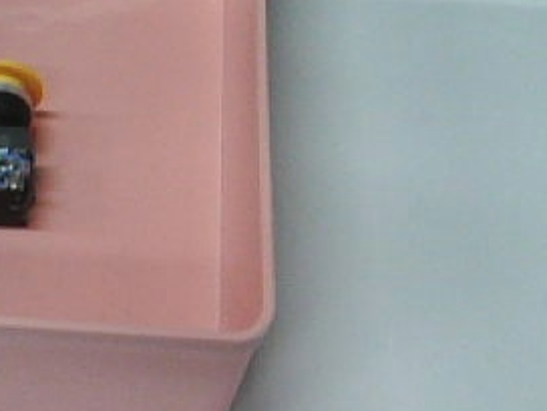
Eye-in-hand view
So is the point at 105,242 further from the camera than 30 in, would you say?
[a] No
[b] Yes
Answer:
a
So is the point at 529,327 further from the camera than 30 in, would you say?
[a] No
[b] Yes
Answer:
a
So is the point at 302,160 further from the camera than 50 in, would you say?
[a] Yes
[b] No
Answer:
b
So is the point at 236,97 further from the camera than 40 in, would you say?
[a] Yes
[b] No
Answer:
b
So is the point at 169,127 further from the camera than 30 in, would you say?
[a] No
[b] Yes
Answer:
a
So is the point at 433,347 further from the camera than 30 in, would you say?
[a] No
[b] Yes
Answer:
a
